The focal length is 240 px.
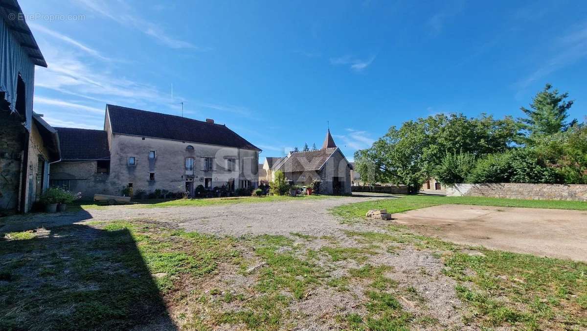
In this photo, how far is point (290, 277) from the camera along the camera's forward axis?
343cm

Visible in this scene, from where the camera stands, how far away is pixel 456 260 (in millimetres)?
4203

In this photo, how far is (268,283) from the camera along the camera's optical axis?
10.7 ft

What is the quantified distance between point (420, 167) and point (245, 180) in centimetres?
2286

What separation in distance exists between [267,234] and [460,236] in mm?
4979

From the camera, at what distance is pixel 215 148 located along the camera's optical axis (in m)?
27.9

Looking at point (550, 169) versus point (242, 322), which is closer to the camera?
point (242, 322)

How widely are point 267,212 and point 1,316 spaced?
892cm

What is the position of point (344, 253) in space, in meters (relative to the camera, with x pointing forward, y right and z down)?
(4.59, 0.99, 1.72)

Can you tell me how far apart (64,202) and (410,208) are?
57.4ft

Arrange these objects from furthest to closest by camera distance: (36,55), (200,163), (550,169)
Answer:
(200,163) → (550,169) → (36,55)

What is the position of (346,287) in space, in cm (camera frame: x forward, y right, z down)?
(316, 70, 164)

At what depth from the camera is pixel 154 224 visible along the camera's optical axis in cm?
749

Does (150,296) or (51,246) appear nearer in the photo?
(150,296)

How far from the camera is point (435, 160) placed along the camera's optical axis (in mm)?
28938

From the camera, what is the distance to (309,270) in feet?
12.2

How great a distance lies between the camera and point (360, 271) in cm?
367

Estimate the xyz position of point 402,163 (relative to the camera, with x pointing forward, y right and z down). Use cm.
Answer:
(3294, 1529, -24)

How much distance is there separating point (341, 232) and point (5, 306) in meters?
6.02

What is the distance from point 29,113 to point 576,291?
48.2 ft

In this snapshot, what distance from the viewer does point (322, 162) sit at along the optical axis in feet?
92.6

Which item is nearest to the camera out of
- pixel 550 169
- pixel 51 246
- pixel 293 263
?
pixel 293 263
